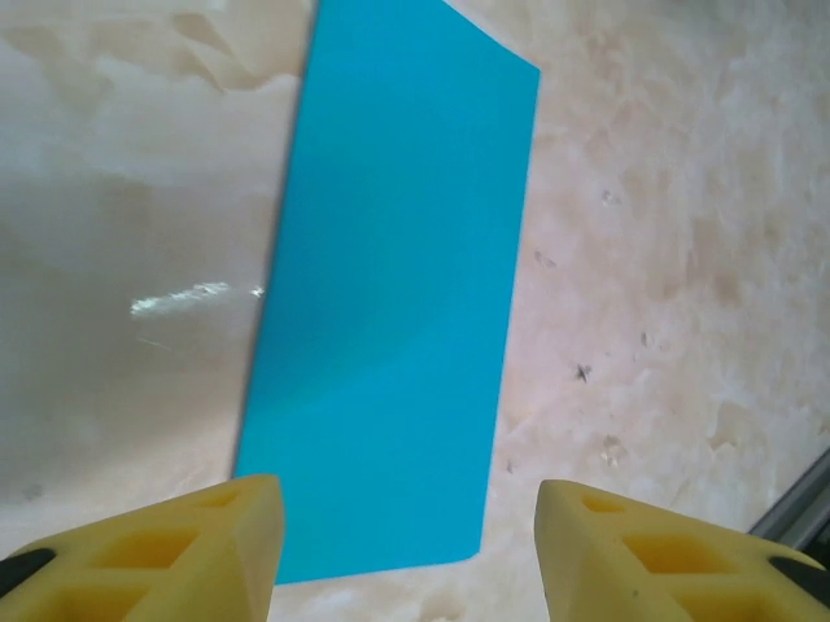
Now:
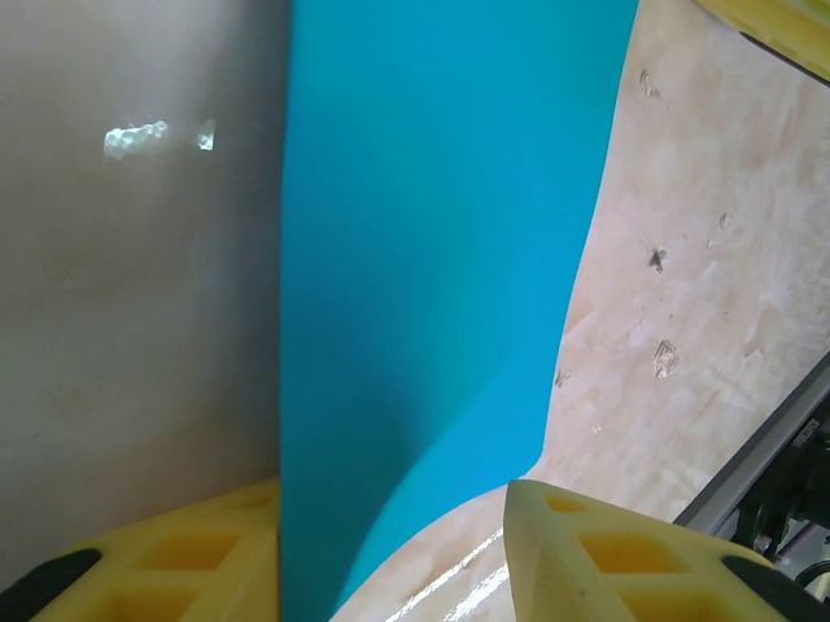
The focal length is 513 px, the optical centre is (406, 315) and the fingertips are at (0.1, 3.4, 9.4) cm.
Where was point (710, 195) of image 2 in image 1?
[625, 322]
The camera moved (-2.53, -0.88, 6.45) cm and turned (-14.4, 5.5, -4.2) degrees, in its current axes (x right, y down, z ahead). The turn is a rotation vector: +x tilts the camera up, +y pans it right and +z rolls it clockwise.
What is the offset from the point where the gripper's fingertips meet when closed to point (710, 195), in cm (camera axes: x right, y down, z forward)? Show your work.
Same point in image 1: (625, 322)
Lens distortion: small
With the camera's turn undone = (625, 322) rotated by (14.4, -5.5, 4.2) degrees = (577, 207)
Disparity in x = 577 − 710 = -133 px
Pixels from centre = 577 − 406 = 171 px
Depth = (focal length × move right − pixels from centre × move ahead) ÷ disparity = (513 × (-2.53) − 171 × 6.45) ÷ (-133) = (-1297.89 − 1102.95) ÷ (-133) = -2400.84 ÷ (-133) = 18.1 cm
Right of the camera ≈ 10.9 cm
Down from the camera ≈ -4.3 cm
From the fingertips = (right, down, depth) − fingertips = (10.9, -4.3, 18.1) − (0.1, 3.4, 9.4) = (10.8, -7.7, 8.7) cm
Would the fingertips close on that exact spot? no
